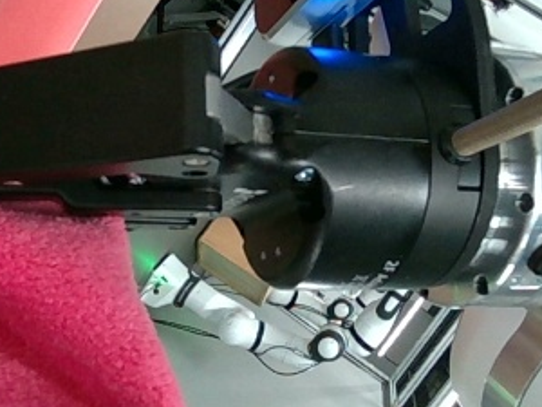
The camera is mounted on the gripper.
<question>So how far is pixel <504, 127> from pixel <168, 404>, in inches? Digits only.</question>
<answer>4.5</answer>
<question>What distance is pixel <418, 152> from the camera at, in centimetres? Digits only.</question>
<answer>20.4</answer>
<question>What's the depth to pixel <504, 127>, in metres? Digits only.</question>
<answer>0.193</answer>
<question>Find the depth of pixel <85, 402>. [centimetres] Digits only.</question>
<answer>16.2</answer>
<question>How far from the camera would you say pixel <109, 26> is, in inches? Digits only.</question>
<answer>40.6</answer>
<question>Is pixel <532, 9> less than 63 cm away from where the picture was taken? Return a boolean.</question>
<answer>False</answer>
